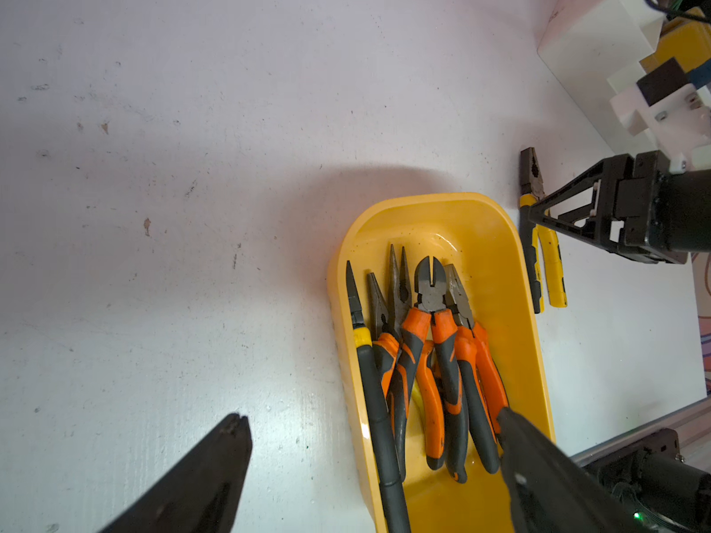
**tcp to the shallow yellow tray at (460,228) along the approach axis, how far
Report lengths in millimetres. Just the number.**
198

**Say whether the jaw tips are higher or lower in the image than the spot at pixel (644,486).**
higher

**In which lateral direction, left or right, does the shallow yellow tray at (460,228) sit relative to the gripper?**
right

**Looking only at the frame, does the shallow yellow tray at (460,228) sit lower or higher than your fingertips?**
higher

